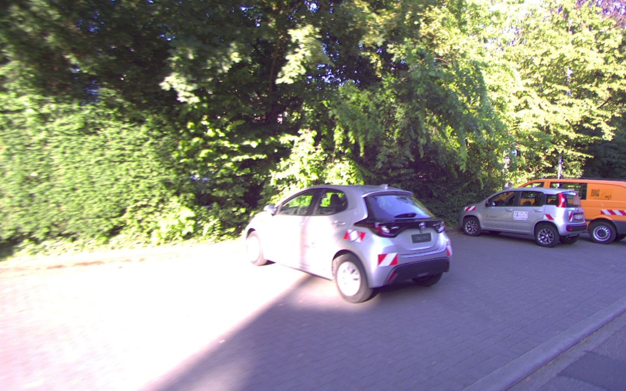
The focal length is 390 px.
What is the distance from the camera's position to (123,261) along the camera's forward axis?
267 inches

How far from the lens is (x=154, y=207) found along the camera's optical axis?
792 cm

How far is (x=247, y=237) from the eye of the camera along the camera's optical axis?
7.28 meters

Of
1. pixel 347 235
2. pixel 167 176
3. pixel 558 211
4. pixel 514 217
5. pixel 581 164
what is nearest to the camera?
pixel 347 235

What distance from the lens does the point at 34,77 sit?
21.7 feet

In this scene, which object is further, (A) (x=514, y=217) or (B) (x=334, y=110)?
(A) (x=514, y=217)

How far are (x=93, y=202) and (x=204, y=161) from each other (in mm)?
2208

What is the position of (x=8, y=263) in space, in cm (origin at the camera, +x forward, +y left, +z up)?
(622, 470, -102)

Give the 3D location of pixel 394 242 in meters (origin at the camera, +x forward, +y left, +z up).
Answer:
(4.75, -1.02, -0.56)

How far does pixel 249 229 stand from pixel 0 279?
3.61 meters

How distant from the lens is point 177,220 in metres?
7.91

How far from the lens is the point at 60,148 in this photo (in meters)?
6.83

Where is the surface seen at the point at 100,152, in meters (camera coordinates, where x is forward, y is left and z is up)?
(7.17, 3.83, 0.75)

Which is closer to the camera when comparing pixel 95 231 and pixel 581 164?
pixel 95 231

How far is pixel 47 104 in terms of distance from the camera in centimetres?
686

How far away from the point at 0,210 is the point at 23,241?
2.11 ft

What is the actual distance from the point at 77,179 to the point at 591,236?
48.0ft

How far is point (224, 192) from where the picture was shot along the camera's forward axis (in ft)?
29.4

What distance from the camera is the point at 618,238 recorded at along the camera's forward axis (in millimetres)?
12296

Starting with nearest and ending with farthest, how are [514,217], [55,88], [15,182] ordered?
1. [15,182]
2. [55,88]
3. [514,217]

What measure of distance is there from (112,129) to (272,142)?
3.55 meters

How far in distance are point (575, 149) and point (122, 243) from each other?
74.6 feet
